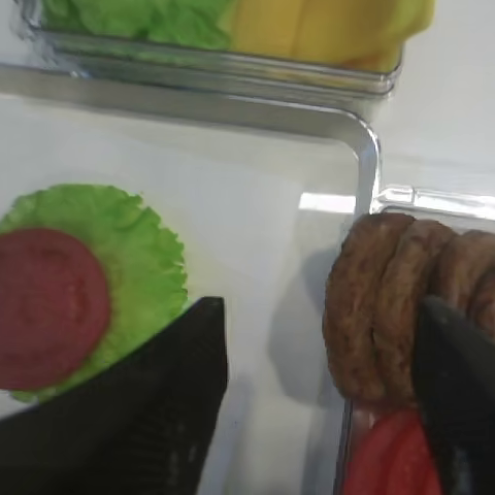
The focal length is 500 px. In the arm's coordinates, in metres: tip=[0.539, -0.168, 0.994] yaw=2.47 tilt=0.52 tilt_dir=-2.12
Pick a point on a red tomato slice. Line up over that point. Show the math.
Red tomato slice: at (366, 464)
Where the gripper would land: (334, 320)
Error right in the picture ≈ 0.013 m
Error up in the picture ≈ -0.065 m
Picture right, in the arm's axes = (cos(yaw), sin(yaw)) = (cos(2.47), sin(2.47)) = (-0.783, 0.622)
Picture up, in the arm's axes = (-sin(yaw), cos(yaw)) = (-0.622, -0.783)
Move = error right · picture right + error up · picture up = 0.013 · (-0.783, 0.622) + (-0.065) · (-0.622, -0.783) = (0.030, 0.059) m
Goal = tip + move = (0.539, -0.168) + (0.030, 0.059) = (0.569, -0.109) m
Length of the move = √(0.030² + 0.059²) = 0.066 m
Lined up to begin with (within 0.02 m)? 0.066 ≥ 0.02, so no
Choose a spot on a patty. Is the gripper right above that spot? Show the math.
Patty: at (371, 242)
Where the gripper would land: (334, 320)
Error right in the picture ≈ 0.016 m
Error up in the picture ≈ 0.033 m
Picture right, in the arm's axes = (cos(yaw), sin(yaw)) = (cos(2.47), sin(2.47)) = (-0.783, 0.622)
Picture up, in the arm's axes = (-sin(yaw), cos(yaw)) = (-0.622, -0.783)
Move = error right · picture right + error up · picture up = 0.016 · (-0.783, 0.622) + 0.033 · (-0.622, -0.783) = (-0.033, -0.016) m
Goal = tip + move = (0.539, -0.168) + (-0.033, -0.016) = (0.506, -0.184) m
Length of the move = √((-0.033)² + (-0.016)²) = 0.037 m
Lined up (within 0.02 m)? 0.037 ≥ 0.02, so no
